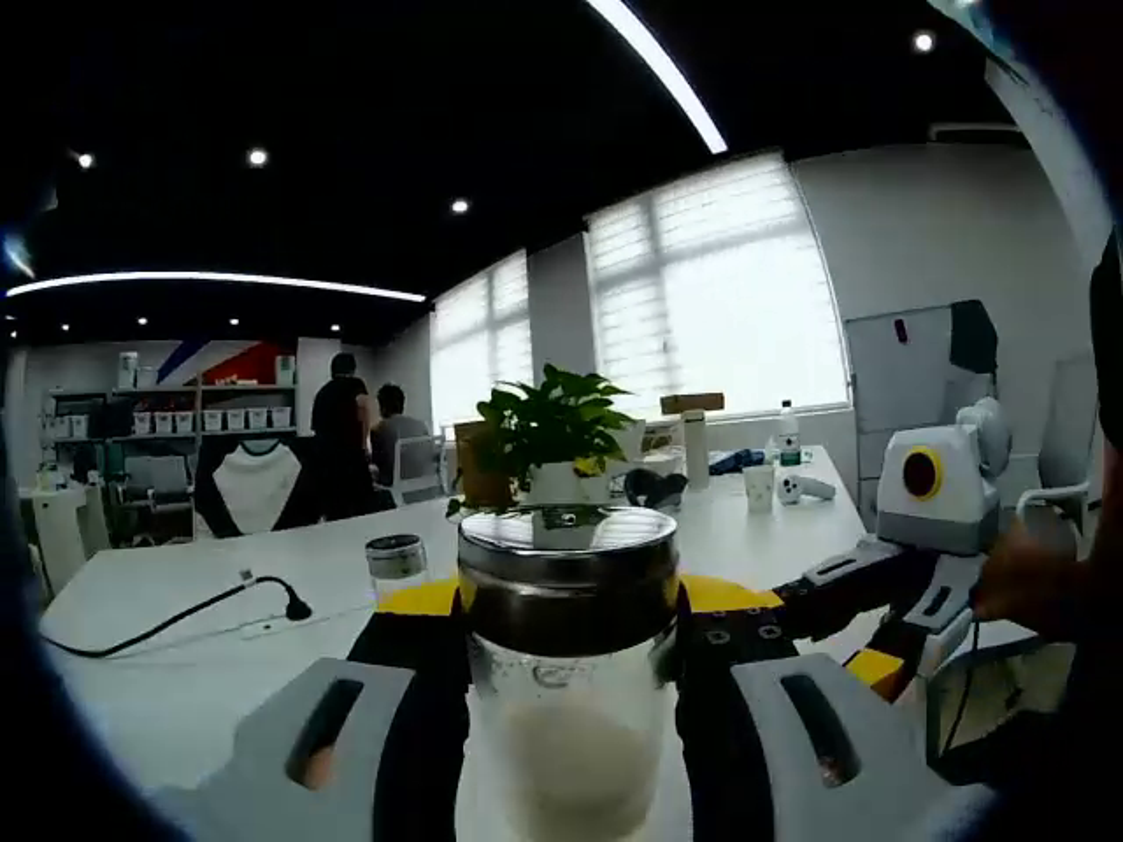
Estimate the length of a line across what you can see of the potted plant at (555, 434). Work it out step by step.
Actual size ≈ 30.7 cm
Opposite edges: (490, 434), (613, 434)
Apparent size = 613 - 490 = 123 px
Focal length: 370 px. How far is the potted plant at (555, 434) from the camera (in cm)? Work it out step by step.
Depth = focal length × actual size / apparent size = 370 × 30.7 / 123 = 92.3 cm
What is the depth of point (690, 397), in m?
1.695
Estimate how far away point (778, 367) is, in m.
1.967
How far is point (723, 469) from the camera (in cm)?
112.9
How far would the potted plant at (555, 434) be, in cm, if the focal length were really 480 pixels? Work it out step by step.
Depth = focal length × actual size / apparent size = 480 × 30.7 / 123 = 119.8 cm
